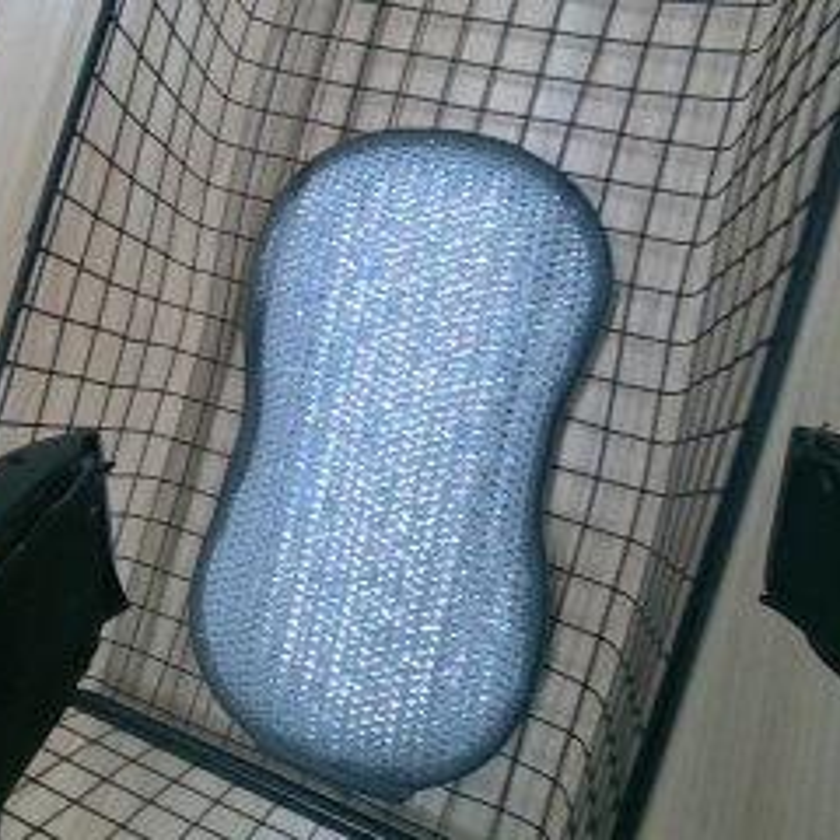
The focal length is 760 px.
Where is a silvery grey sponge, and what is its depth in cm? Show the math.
Pixel: (404, 460)
Opposite edges: (336, 782), (459, 136)
Apparent size = sqrt((459 - 336)**2 + (782 - 136)**2) = 658 px
Actual size ~ 17.1 cm
Depth = focal length * actual size / apparent size = 760 * 17.1 / 658 = 19.8 cm
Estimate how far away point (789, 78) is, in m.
0.194
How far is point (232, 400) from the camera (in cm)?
22.9
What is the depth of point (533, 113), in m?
0.213
